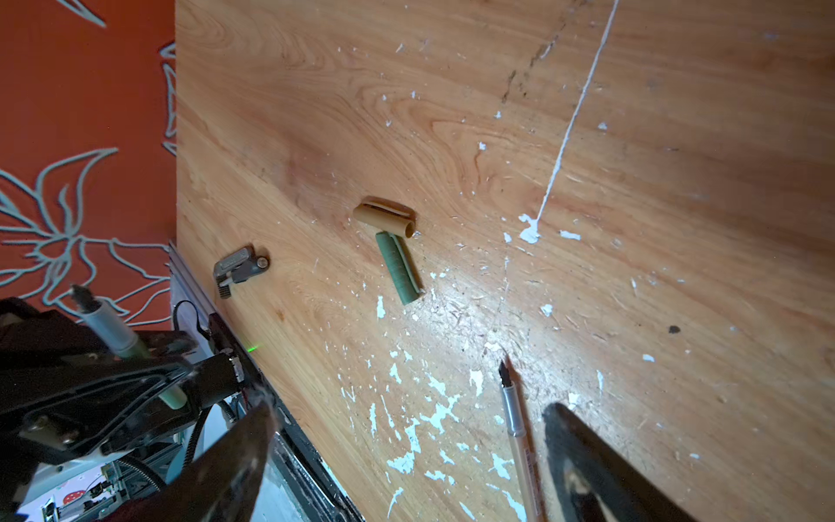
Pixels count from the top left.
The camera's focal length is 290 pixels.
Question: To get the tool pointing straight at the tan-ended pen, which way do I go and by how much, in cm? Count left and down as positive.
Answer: (-7.6, 11.1)

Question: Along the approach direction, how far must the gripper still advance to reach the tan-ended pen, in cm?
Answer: 5.1

